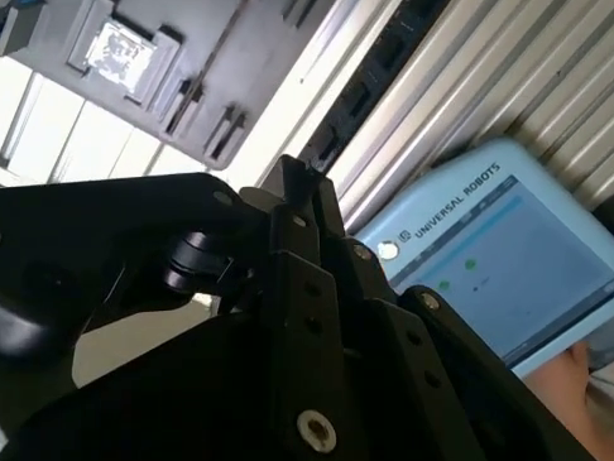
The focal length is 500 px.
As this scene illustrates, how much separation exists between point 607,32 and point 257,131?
0.26 metres

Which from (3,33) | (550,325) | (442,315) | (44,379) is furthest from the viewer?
(550,325)

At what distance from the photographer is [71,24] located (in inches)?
12.44

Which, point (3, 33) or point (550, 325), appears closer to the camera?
point (3, 33)

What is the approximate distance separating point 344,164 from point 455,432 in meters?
0.33

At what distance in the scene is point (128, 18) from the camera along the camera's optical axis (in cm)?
31.7

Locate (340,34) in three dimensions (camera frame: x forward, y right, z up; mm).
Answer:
(341, 23, 136)

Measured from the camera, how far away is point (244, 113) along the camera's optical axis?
1.168ft

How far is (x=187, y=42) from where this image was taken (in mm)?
327

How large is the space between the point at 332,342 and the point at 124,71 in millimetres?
302

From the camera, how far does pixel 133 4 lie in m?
0.31

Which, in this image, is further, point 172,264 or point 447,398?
point 172,264

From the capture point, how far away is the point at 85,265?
0.08m

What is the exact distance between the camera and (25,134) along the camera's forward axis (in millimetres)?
362

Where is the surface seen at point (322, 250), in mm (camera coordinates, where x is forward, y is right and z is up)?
(126, 4, -5)

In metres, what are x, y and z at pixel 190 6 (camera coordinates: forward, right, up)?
(0.316, -0.077, 0.147)

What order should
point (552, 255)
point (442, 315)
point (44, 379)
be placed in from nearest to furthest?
point (44, 379)
point (442, 315)
point (552, 255)

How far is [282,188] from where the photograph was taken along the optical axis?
139mm

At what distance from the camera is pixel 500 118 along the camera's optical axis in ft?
1.25

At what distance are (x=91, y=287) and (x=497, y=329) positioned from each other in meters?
0.43

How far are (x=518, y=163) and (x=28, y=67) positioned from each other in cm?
35.3

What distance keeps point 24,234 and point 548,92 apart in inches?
15.23

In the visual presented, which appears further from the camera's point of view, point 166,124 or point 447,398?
point 166,124
